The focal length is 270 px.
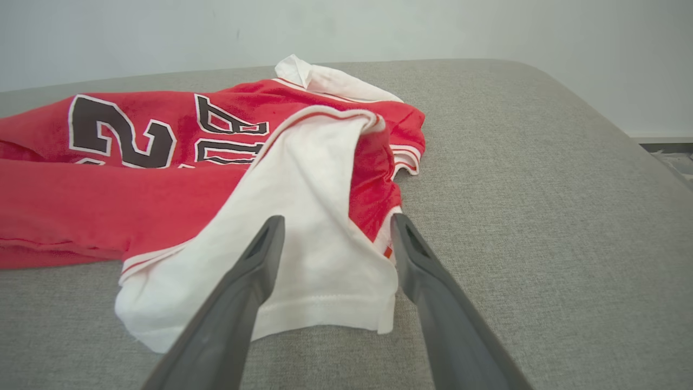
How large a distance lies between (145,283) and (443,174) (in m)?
0.206

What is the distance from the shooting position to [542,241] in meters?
0.178

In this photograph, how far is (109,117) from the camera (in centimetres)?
19.9

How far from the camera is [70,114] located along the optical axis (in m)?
0.192

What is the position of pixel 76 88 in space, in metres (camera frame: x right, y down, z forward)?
(-0.360, -0.169, 0.335)

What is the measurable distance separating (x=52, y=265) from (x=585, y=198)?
386 mm

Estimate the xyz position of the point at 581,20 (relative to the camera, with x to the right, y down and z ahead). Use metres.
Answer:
(0.476, -0.397, 0.508)

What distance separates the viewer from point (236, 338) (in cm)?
6.8

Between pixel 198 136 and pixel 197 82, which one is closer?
pixel 198 136

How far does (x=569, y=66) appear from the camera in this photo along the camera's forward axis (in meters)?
0.576

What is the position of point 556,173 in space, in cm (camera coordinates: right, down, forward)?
(17.5, -3.6, 21.8)

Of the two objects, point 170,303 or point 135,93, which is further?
point 135,93

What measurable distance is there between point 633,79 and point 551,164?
2.291 feet

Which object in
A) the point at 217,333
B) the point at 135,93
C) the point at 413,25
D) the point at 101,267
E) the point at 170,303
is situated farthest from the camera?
the point at 413,25

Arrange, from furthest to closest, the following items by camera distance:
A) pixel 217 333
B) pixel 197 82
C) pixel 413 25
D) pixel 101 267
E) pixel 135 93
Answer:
pixel 413 25, pixel 197 82, pixel 135 93, pixel 101 267, pixel 217 333

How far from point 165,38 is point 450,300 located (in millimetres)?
684

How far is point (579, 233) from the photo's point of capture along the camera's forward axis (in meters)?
0.182

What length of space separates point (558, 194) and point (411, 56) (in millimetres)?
472

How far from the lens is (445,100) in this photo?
0.955 feet

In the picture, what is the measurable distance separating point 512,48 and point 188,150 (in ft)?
2.151

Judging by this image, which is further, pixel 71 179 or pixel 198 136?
pixel 198 136

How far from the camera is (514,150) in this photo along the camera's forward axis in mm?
235

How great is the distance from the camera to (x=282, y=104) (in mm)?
247
